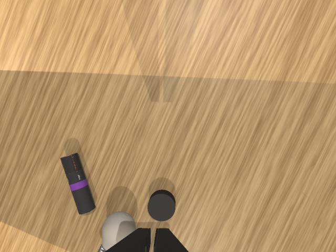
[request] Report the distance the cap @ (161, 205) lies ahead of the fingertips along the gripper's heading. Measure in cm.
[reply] 6.7 centimeters.
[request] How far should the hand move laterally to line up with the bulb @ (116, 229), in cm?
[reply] Left by 3.3 centimeters.
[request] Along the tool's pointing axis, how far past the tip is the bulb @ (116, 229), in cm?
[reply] 5.4 centimeters.
